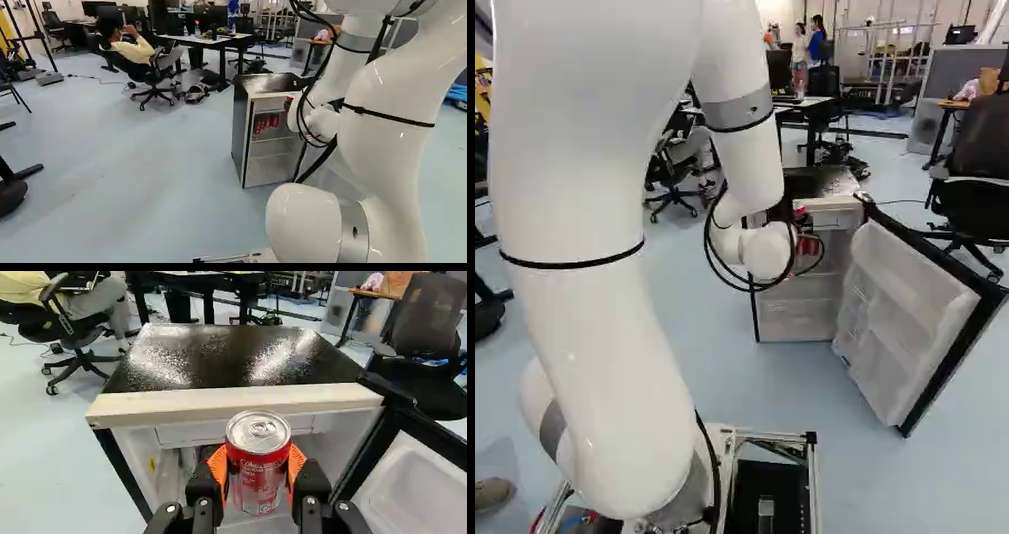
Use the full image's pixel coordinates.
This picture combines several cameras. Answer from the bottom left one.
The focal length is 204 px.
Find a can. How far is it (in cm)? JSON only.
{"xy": [258, 479], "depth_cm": 18.1}
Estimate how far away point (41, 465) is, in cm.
106.0
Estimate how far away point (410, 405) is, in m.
0.32
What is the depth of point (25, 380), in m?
1.65
